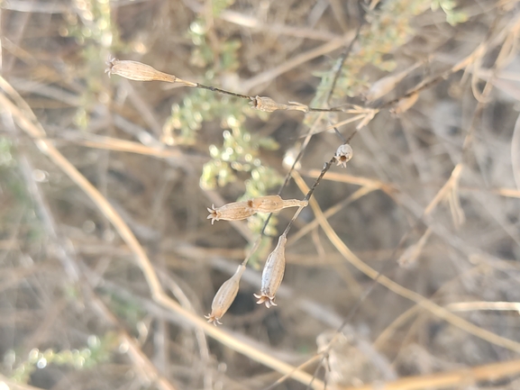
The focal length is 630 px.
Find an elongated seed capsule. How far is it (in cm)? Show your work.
Pixel: (141, 72)
Edges: (106, 64), (196, 84)
Size in pixels = √((196 - 106)² + (84 - 64)²) = 92 px
Physical size ≈ 2.0 cm
Depth = focal length · physical size / size in pixels = 630 · 2.0 / 92 = 13.7 cm
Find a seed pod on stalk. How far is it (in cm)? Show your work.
Pixel: (273, 274)
Edges: (266, 306), (284, 235)
Size in pixels = √((284 - 266)² + (306 - 235)²) = 73 px
Physical size ≈ 1.6 cm
Depth = focal length · physical size / size in pixels = 630 · 1.6 / 73 = 13.8 cm
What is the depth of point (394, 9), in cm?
18.3
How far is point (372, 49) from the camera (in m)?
0.181
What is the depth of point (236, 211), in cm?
13.4
